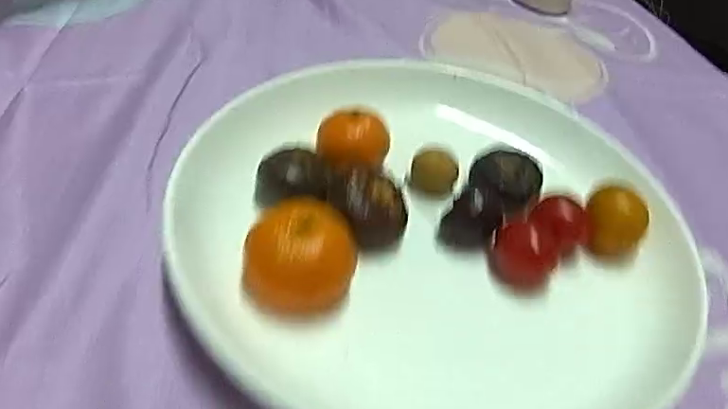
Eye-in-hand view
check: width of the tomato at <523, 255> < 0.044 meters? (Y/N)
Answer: Y.
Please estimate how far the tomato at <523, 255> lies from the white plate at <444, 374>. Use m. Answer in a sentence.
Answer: The actual distance between the tomato at <523, 255> and the white plate at <444, 374> is close to 0.065 meters.
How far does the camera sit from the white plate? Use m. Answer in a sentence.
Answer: By my estimate, the white plate is 0.231 meters from the camera.
